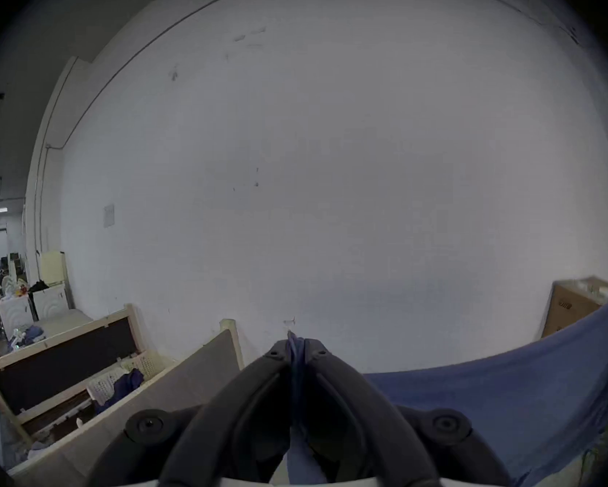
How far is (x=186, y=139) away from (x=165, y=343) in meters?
1.153

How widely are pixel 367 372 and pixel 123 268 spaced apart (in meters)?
1.549

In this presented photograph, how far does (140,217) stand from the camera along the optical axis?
0.943m

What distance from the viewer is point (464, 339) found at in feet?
1.933

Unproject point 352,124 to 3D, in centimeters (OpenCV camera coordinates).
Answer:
(17.1, -41.8, 63.9)

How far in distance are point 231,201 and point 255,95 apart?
0.471 meters

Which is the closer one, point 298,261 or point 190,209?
point 298,261

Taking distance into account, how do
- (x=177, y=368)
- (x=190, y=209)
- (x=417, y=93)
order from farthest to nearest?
(x=190, y=209), (x=417, y=93), (x=177, y=368)

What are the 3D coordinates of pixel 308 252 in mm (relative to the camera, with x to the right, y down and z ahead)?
(16, 32, 720)

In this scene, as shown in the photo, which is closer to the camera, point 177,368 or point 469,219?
point 177,368

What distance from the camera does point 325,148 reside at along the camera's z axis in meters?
0.673

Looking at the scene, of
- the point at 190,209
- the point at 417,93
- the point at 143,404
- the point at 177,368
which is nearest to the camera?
the point at 143,404

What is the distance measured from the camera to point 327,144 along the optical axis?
0.670 m

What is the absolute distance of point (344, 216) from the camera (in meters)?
0.679

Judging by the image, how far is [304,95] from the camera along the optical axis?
2.190ft

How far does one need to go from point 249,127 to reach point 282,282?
63.0 cm

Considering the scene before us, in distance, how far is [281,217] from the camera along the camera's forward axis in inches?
28.91

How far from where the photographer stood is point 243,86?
722 mm

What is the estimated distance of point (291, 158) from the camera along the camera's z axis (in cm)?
70.5

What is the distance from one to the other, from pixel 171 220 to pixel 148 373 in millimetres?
1091

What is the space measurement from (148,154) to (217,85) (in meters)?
0.546

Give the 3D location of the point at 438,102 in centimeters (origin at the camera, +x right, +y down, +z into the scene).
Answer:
(49.6, -53.0, 54.5)

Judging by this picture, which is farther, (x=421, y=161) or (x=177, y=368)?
(x=421, y=161)
